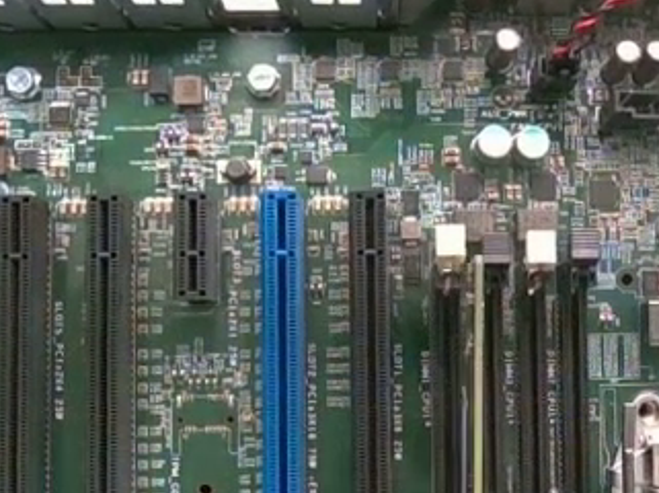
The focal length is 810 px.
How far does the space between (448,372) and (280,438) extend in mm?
43

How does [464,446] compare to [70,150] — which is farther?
[70,150]

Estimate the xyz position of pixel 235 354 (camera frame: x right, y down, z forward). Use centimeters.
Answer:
(-2.3, 2.6, 19.8)

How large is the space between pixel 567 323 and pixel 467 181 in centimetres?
4.3

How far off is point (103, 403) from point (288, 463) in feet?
0.150

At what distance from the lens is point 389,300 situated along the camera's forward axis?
19.5cm

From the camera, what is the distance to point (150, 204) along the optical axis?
0.204m

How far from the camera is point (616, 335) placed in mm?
191

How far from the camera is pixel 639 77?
195 millimetres

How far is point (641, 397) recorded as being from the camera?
18.7 cm

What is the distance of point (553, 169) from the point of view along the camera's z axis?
198 millimetres

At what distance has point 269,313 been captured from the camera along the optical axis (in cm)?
19.1

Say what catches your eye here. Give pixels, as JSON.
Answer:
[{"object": "ram", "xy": [481, 428]}]

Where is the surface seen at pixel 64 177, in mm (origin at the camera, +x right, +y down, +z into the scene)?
(-64, -16, 207)

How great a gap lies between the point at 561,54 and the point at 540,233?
41mm

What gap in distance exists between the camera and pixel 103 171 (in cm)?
20.7
